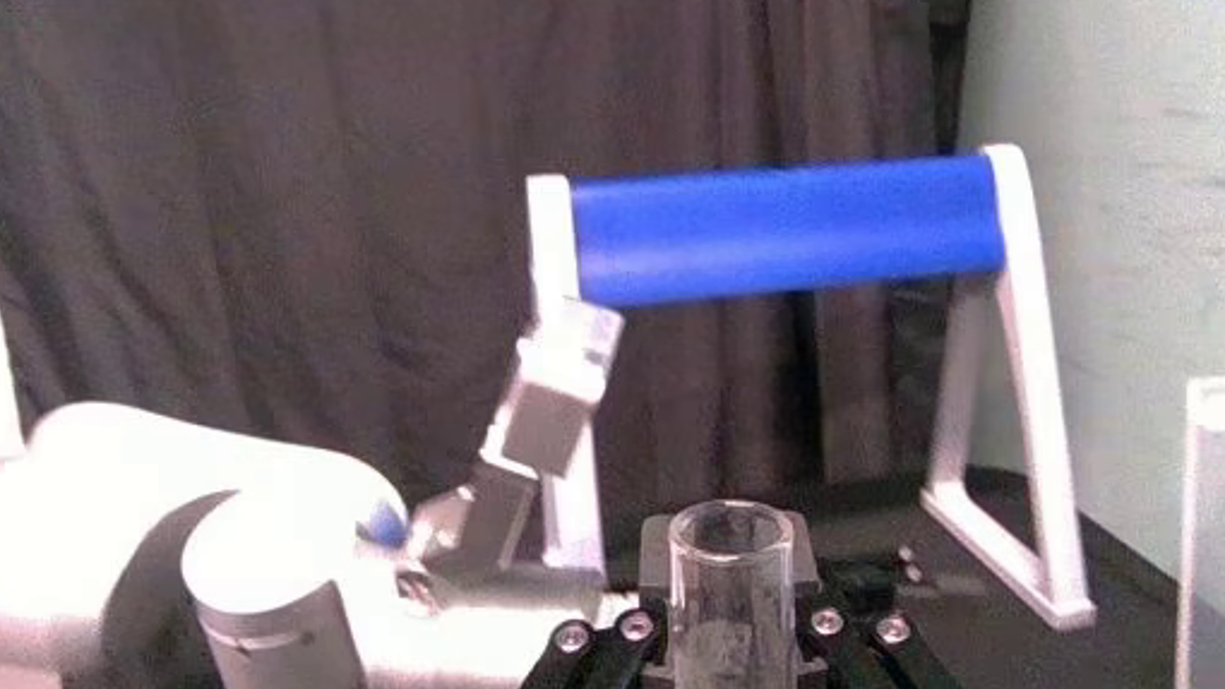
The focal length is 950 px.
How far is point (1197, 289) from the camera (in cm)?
93.9
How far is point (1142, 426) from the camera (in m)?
1.042
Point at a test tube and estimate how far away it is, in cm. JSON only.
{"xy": [745, 663], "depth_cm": 14.2}
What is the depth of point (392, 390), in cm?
122.3
